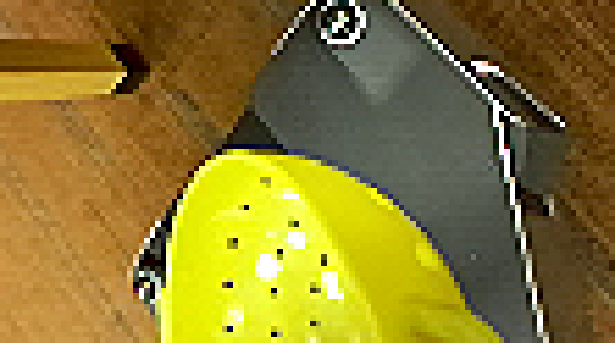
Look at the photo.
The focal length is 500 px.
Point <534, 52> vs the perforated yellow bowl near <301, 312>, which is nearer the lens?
the perforated yellow bowl near <301, 312>
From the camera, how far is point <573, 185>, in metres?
~0.731 metres
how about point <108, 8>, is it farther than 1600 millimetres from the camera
no
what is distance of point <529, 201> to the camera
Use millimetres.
~505 millimetres
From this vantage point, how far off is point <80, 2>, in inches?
~47.0 inches
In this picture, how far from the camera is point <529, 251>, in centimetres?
~47.6 centimetres
